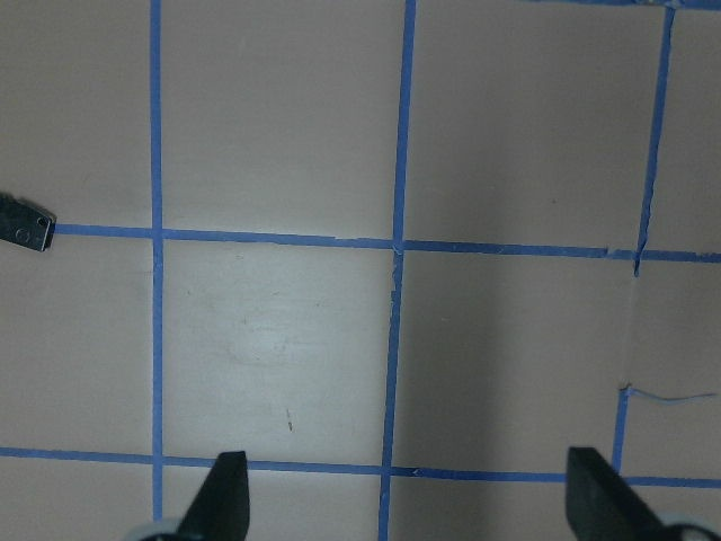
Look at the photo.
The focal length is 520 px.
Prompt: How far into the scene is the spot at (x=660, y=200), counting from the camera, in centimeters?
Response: I'd say 51.2 cm.

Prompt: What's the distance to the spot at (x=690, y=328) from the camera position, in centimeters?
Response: The camera is 53.0 cm from the spot at (x=690, y=328).

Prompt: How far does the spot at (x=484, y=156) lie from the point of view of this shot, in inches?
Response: I'd estimate 20.0 in.

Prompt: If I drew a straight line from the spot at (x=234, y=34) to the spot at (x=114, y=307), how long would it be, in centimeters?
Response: I get 29.3 cm.

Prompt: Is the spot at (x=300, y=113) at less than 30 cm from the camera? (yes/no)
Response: no

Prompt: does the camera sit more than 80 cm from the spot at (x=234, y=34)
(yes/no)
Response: no

